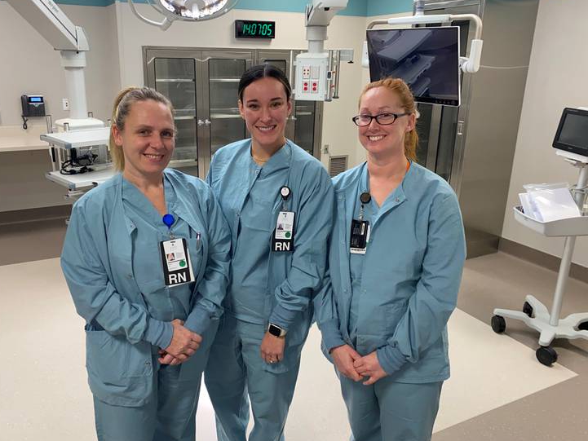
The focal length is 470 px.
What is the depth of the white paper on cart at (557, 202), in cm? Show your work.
Edges: (527, 192), (580, 215)
Physical size ≈ 33.1 cm
Size in the image = √((580 - 527)² + (215 - 192)²) = 58 px
Distance = focal length × physical size / size in the image = 470 × 33.1 / 58 = 268.2 cm
